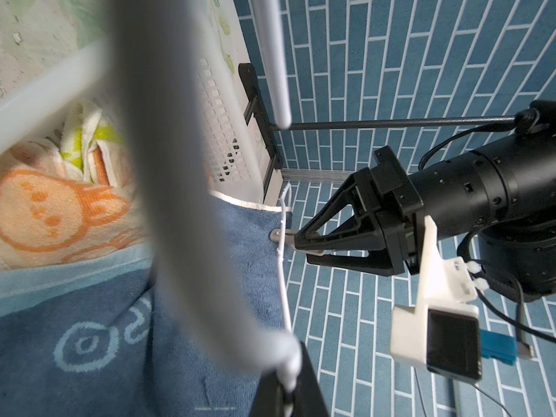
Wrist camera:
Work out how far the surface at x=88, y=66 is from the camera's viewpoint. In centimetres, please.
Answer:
approx. 13.8 cm
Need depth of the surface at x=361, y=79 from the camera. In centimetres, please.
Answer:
approx. 56.9 cm
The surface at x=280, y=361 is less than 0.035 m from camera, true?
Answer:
no
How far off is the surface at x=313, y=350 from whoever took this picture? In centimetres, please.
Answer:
approx. 58.1 cm
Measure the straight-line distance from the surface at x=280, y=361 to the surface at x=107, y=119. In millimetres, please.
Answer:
approx. 264 mm
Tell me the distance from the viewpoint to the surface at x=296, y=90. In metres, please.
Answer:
approx. 0.632 m
